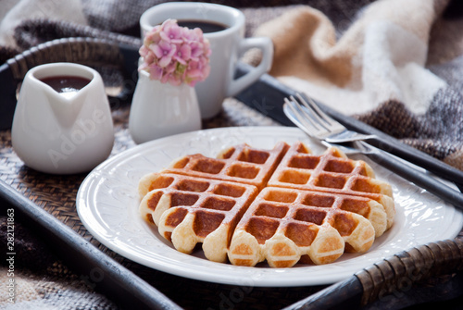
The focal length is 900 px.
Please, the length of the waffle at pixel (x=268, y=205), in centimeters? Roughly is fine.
roughly 15 centimeters
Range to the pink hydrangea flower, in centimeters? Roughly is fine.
roughly 59 centimeters
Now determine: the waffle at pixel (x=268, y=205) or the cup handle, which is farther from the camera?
the cup handle
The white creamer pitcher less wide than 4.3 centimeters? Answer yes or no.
no
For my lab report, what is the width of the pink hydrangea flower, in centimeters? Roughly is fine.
roughly 4 centimeters
